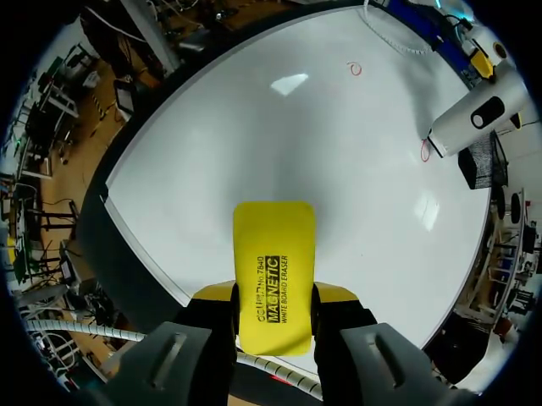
(1) How far into the scene is the eraser @ (273, 274), counting from the camera (centimetres)? Answer in a sentence.
Solution: Looking through the camera, the eraser @ (273, 274) is about 9.8 cm away.
(2) At what distance from the camera does the spot at pixel (268, 321) appear (centimetres)? Answer in a sentence.
Solution: The spot at pixel (268, 321) is at a depth of 8.7 cm.
(3) Estimate the true distance between the eraser @ (273, 274) and the spot at pixel (294, 75). [centimetres] Answer in a sentence.
Solution: Going straight from the eraser @ (273, 274) to the spot at pixel (294, 75) covers 22.2 cm.
(4) Checking: how far is the spot at pixel (339, 282) from my camera right now (centimetres)? Answer in a sentence.
Solution: The distance between the camera and the spot at pixel (339, 282) comes out to 16.9 cm.
